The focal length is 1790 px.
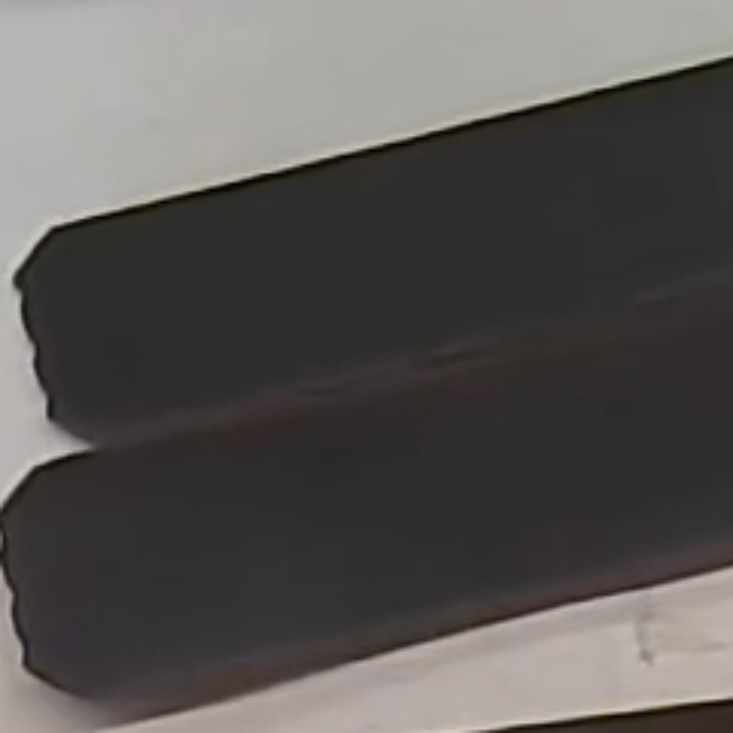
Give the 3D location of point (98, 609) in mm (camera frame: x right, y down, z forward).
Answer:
(-36, 33, 245)

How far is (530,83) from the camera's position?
0.869 ft

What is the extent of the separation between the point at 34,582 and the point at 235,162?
0.066m

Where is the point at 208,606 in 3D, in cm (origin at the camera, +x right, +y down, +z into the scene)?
(-2.2, 3.3, 25.0)

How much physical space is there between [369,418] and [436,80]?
5.1 cm

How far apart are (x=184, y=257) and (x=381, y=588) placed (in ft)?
0.178

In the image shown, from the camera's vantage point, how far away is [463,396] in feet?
0.855

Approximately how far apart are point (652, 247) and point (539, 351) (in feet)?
0.074

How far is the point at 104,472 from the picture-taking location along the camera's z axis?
0.249 metres

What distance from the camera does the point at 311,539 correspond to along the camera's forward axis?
25.5cm

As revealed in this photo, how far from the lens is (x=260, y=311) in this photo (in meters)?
0.257

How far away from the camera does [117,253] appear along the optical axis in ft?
0.834

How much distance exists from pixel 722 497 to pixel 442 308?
0.047 m

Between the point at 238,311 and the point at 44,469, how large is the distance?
0.036 metres

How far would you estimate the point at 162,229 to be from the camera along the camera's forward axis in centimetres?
25.6

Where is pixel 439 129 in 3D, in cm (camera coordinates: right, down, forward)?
(1.1, -3.5, 26.4)

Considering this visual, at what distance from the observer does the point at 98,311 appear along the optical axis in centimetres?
25.3

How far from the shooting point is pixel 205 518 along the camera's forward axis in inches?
9.91
